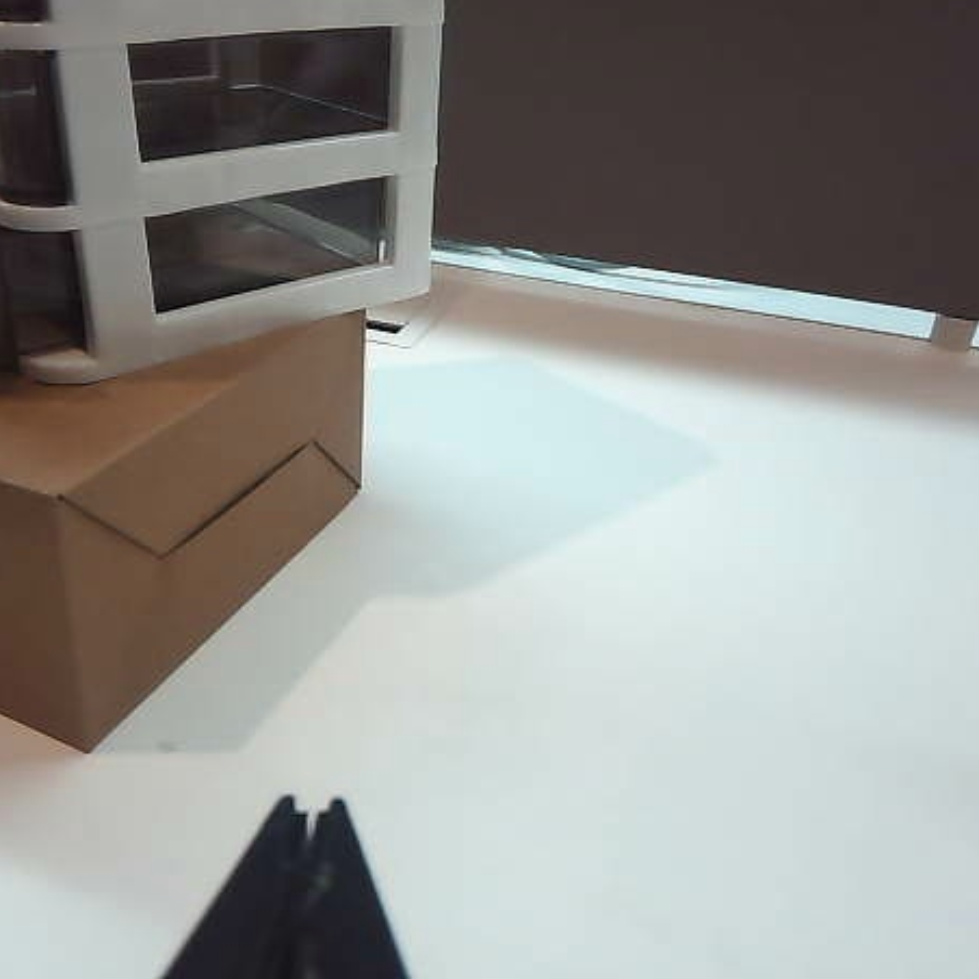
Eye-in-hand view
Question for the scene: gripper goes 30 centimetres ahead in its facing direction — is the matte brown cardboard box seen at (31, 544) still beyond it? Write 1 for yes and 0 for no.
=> 0
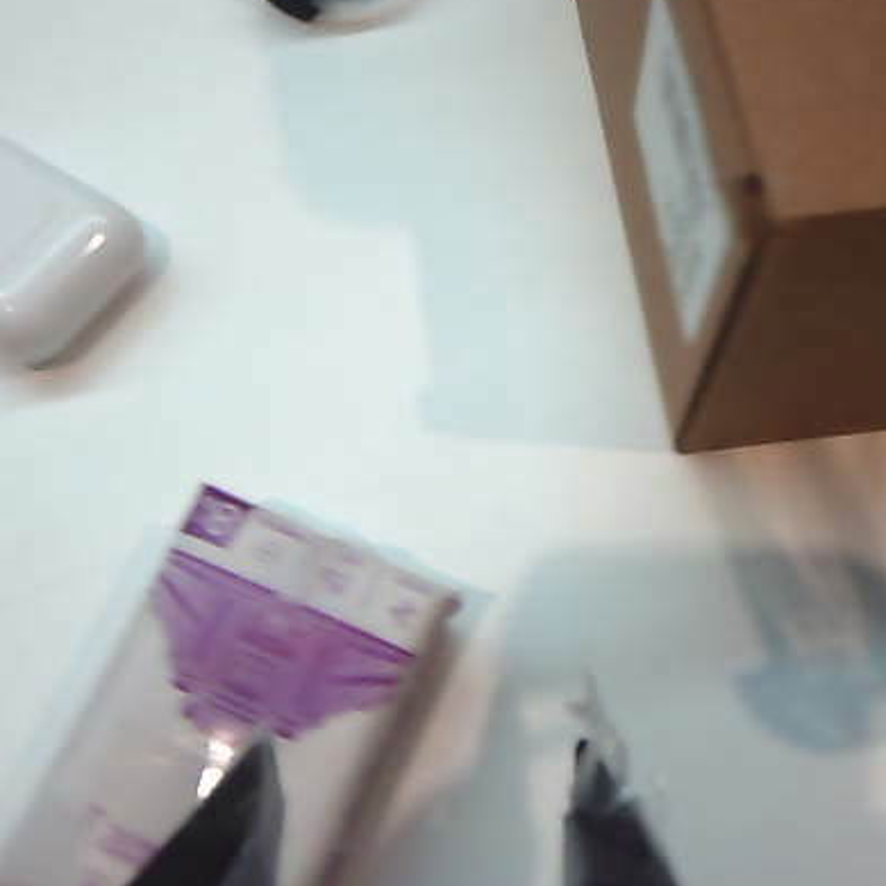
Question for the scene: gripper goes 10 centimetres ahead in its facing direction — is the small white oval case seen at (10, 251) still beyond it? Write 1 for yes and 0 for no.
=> 1
